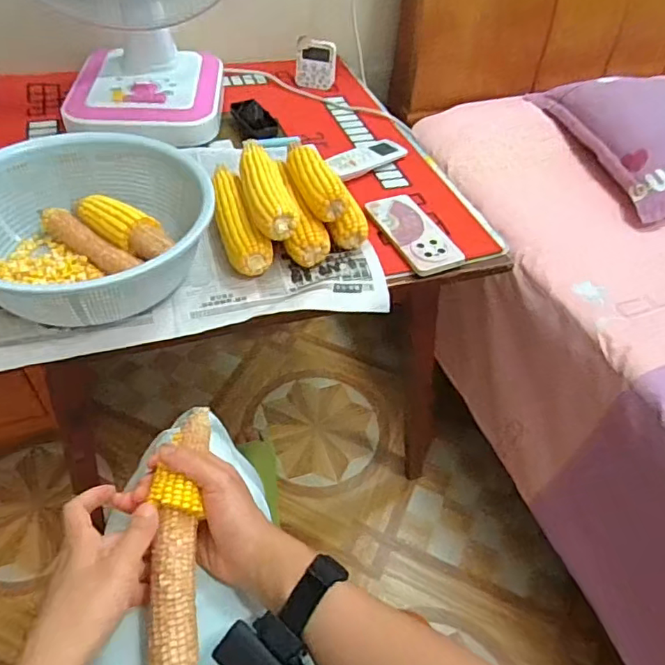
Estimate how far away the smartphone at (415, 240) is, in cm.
76.2
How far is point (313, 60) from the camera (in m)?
1.048
